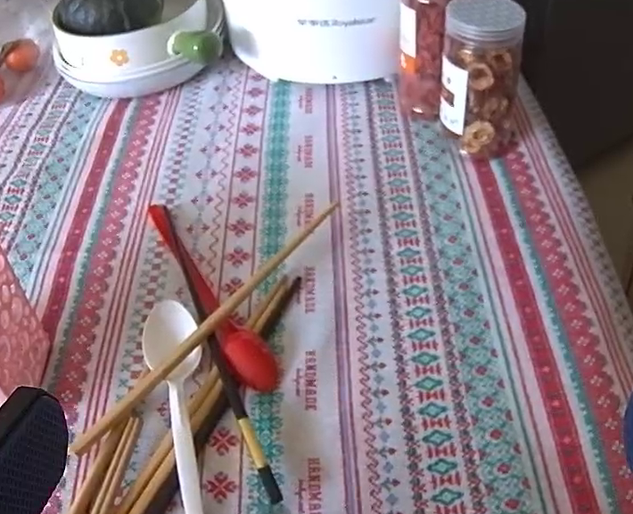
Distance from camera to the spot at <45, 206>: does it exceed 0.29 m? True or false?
true
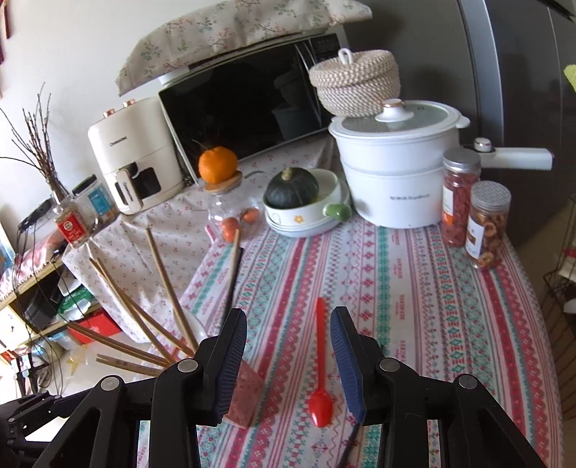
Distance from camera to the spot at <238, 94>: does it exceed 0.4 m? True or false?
true
